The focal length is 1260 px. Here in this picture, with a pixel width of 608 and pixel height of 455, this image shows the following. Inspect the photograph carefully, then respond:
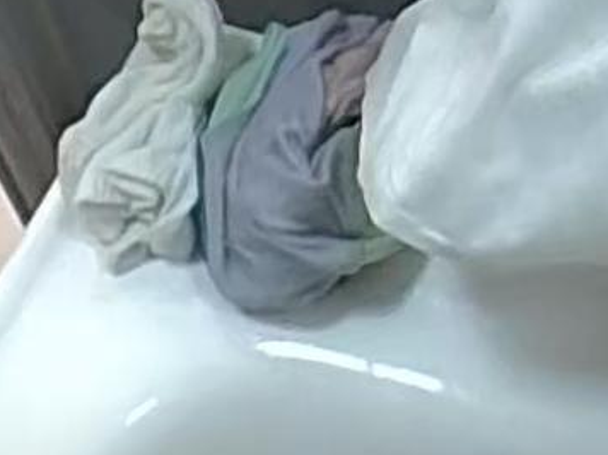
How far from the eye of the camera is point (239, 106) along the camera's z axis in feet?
1.49

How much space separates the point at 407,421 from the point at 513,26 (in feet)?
0.58

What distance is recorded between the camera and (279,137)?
41.9cm

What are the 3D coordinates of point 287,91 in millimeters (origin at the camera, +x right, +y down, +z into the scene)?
(-6, -47, 440)

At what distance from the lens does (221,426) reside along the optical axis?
45.9 cm

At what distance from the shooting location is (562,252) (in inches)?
13.48

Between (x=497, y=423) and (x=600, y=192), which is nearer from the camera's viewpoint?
(x=600, y=192)

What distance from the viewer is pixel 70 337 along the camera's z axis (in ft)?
1.53

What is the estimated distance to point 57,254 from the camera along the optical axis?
18.99 inches

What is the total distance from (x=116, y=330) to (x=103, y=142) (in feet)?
0.23

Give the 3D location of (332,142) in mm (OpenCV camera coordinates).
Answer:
(10, -29, 426)

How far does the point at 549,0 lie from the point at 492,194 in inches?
2.07

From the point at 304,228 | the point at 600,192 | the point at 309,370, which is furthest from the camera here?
the point at 309,370

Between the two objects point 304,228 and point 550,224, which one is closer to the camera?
point 550,224

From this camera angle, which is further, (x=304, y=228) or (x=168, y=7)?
(x=168, y=7)

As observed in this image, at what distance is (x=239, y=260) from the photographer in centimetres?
44.7

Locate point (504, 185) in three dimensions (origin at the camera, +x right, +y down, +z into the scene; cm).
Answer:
(5.3, -1.1, 33.3)

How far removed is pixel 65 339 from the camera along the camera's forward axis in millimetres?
467

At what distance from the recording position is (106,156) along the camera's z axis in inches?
18.04

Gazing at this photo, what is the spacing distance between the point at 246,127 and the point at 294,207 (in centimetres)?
4.1

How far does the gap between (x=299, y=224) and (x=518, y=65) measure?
0.12 metres

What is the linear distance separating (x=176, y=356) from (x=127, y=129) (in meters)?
0.09

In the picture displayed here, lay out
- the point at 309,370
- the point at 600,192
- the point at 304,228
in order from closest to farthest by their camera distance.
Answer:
the point at 600,192 < the point at 304,228 < the point at 309,370
